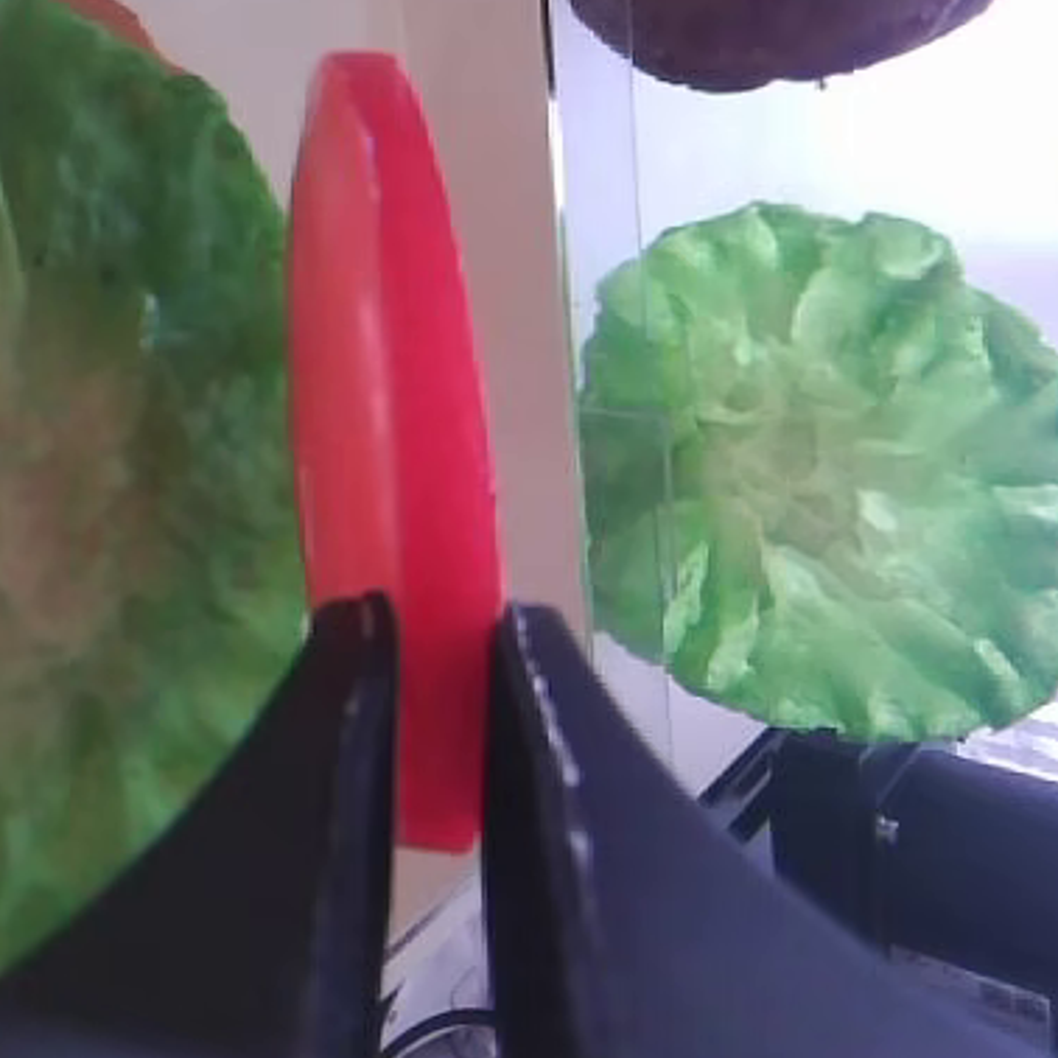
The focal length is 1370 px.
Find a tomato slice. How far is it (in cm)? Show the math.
Position in the image: (387, 384)
Endpoints: (351, 55), (433, 846)
Size in the image = sqrt((433 - 351)^2 + (846 - 55)^2) = 795 px
Actual size ≈ 6.8 cm
Distance = focal length * actual size / size in the image = 1370 * 6.8 / 795 = 11.7 cm
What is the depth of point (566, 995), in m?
0.07
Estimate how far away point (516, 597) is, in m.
0.26
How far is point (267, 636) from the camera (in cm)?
19.9
